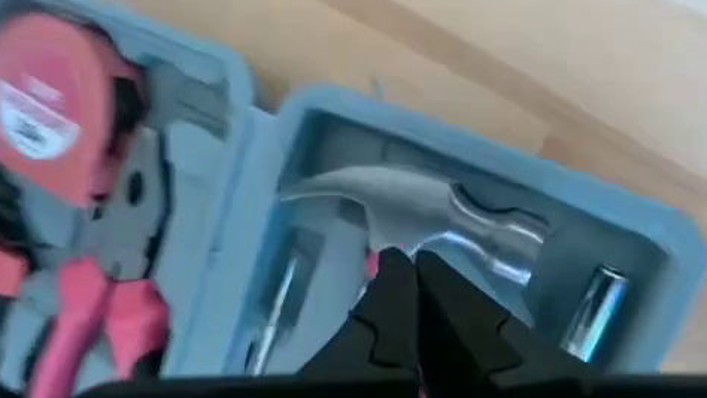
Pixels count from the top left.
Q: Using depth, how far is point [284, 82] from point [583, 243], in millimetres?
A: Estimated: 107 mm.
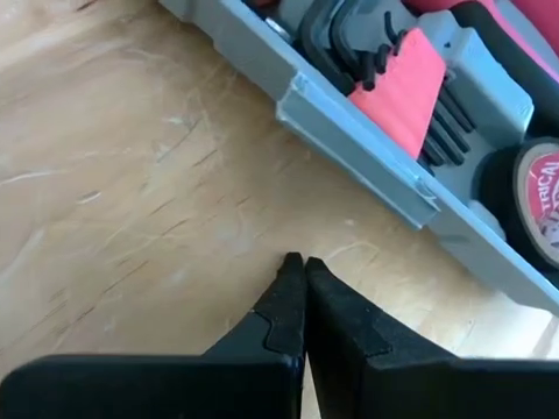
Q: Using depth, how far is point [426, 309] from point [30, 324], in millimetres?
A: Estimated: 112 mm.
